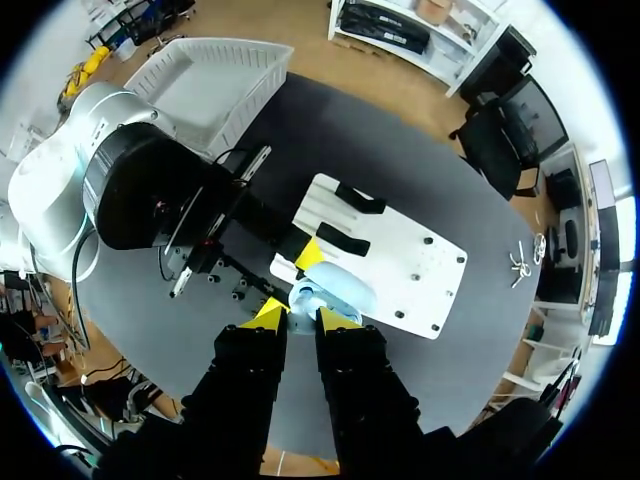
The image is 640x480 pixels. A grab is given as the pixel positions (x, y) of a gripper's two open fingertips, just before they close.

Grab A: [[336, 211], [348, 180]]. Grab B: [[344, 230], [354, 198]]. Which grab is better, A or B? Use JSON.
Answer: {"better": "A", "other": "finger_hits_object"}

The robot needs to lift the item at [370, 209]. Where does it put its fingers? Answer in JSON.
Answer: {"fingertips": [[350, 216], [361, 189]]}

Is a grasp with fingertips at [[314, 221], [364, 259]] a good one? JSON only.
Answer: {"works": true}

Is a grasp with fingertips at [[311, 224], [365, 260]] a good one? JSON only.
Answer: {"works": true}

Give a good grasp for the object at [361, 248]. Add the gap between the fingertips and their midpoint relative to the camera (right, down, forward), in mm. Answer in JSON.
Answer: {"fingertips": [[312, 222], [366, 258]], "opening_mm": 88, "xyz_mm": [42, 10, 281]}

